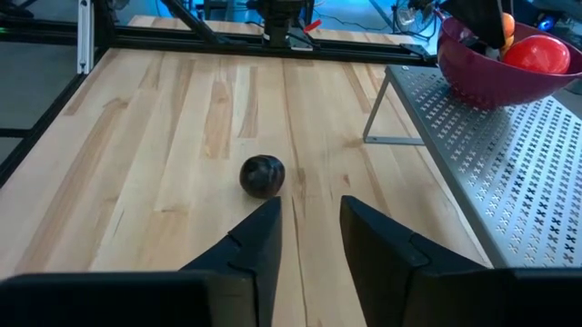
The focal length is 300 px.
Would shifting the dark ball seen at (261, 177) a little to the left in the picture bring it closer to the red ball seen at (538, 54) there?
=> no
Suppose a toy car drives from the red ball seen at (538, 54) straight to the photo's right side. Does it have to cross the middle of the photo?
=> no
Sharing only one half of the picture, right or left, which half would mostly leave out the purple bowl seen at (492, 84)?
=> left
